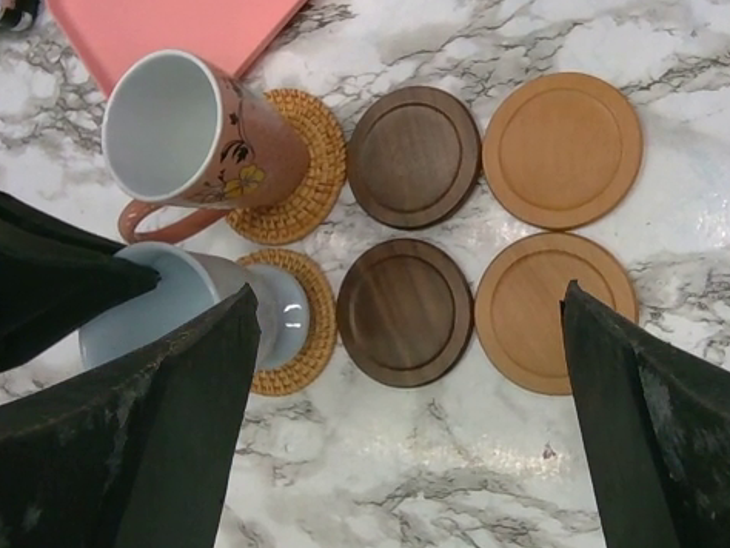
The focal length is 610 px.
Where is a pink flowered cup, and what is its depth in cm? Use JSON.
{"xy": [188, 139], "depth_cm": 36.6}
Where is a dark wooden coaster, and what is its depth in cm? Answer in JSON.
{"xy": [404, 300], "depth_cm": 36.8}
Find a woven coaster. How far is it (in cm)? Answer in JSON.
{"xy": [284, 223], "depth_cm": 40.4}
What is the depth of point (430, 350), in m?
0.36
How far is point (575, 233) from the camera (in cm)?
34.1
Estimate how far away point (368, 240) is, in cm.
38.8
